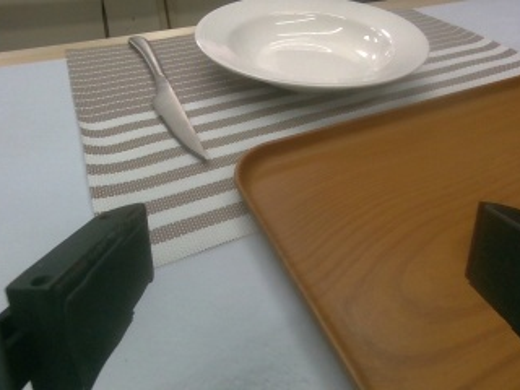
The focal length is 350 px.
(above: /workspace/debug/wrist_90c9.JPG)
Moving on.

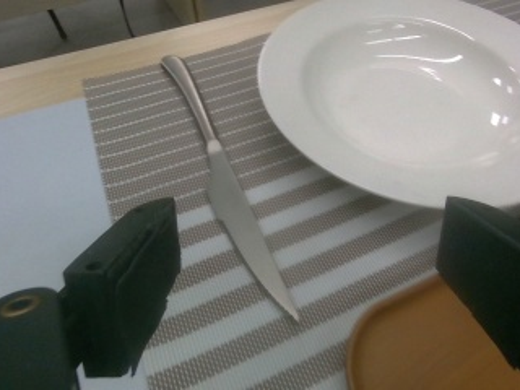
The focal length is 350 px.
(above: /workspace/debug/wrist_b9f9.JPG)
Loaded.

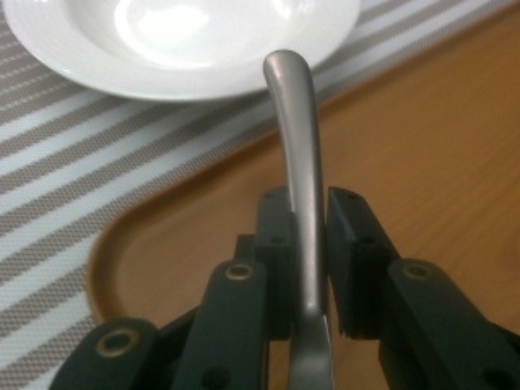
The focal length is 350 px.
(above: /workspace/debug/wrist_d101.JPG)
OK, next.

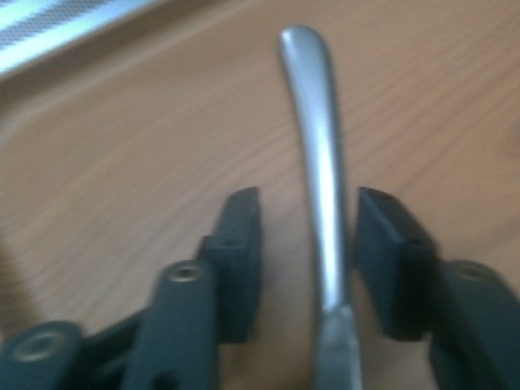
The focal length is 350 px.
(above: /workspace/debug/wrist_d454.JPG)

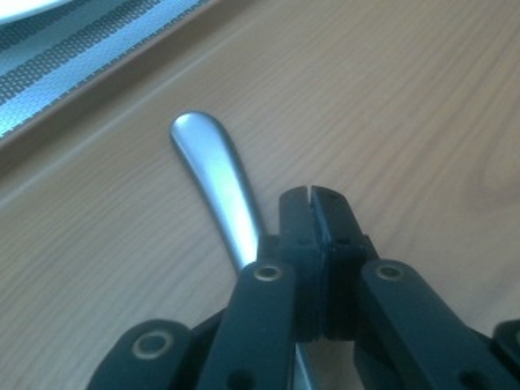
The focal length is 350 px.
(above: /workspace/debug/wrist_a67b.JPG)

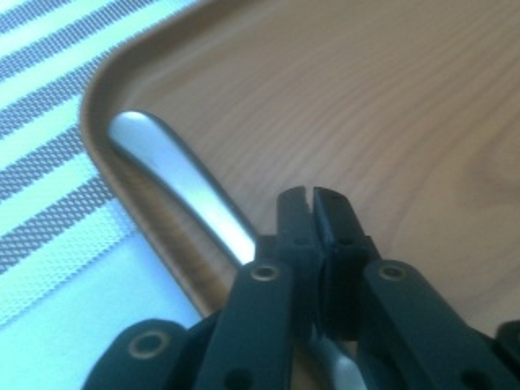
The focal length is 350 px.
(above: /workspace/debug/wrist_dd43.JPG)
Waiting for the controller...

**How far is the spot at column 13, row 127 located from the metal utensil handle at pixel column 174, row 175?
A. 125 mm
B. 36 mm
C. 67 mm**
C

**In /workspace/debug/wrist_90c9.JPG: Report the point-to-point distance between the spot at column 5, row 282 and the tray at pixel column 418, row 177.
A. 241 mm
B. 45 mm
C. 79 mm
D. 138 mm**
A

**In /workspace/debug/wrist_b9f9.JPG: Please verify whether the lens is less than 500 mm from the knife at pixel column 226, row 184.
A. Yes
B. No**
A

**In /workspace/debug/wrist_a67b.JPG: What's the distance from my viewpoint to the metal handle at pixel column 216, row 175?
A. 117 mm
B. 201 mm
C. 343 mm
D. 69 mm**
A

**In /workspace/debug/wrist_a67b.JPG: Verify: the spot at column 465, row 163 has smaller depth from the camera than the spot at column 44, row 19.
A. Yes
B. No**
A

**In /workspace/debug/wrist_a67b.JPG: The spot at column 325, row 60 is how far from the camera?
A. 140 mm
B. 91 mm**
A

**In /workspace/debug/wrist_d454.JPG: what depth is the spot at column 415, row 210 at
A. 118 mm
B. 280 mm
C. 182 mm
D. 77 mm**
A

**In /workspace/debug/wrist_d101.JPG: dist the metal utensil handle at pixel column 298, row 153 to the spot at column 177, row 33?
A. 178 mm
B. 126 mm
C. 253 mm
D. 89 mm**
A

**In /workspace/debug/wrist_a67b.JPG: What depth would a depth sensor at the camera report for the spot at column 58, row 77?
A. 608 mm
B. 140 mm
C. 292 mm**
B

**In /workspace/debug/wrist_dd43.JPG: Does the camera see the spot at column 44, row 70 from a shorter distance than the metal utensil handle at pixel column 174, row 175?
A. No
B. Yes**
A

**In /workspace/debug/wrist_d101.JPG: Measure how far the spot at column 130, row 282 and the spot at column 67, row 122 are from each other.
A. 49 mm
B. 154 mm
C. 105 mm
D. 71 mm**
C

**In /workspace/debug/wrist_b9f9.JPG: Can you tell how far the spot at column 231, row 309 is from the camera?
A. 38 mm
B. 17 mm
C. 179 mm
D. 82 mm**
C

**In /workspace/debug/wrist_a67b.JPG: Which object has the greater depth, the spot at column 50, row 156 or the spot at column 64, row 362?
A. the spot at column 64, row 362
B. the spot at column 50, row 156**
B

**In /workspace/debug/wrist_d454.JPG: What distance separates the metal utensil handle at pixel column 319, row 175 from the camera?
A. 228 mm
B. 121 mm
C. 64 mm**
B

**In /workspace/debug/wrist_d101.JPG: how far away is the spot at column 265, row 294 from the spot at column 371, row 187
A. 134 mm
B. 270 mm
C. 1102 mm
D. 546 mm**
A

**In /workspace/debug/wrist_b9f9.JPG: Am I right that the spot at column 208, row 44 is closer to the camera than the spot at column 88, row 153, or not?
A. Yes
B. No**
B

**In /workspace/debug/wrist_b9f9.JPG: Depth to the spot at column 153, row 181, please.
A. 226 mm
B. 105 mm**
A

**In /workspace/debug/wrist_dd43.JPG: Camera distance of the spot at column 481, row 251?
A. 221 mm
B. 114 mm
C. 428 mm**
B

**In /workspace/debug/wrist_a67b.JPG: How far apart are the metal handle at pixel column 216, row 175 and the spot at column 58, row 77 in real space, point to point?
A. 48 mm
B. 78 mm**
B

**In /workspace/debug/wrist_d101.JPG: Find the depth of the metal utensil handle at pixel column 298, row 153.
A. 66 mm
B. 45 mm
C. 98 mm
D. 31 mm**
C

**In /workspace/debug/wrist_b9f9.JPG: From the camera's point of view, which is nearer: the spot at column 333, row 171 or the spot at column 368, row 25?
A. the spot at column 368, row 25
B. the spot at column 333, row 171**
B

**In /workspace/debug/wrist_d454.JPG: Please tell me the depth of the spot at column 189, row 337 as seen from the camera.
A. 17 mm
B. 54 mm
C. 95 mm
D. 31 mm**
B

